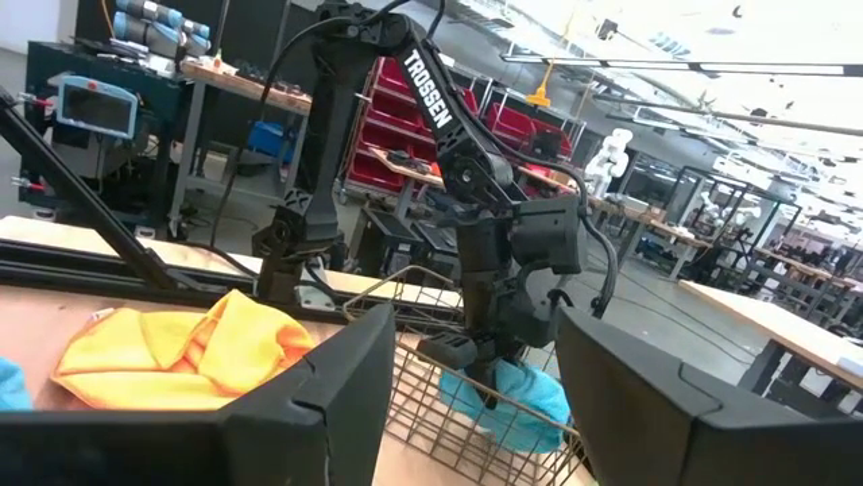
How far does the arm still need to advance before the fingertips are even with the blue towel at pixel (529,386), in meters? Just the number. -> 0.278
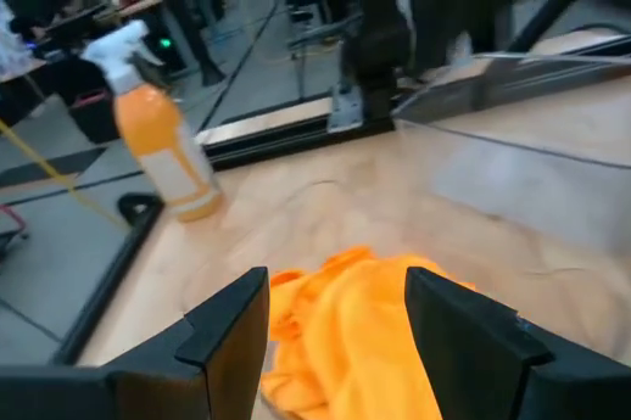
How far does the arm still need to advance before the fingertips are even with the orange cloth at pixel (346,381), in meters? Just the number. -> 0.096
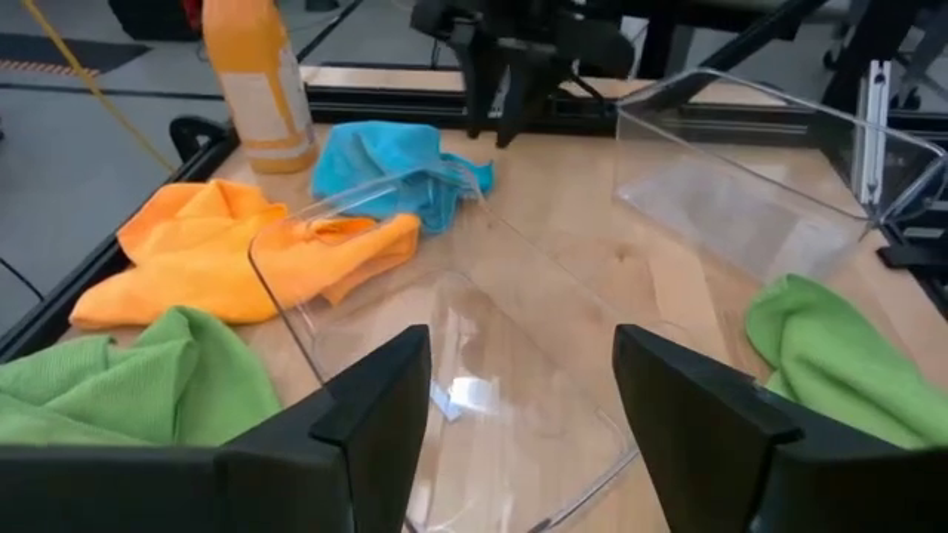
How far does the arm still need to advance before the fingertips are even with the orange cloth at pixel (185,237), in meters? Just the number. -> 0.321
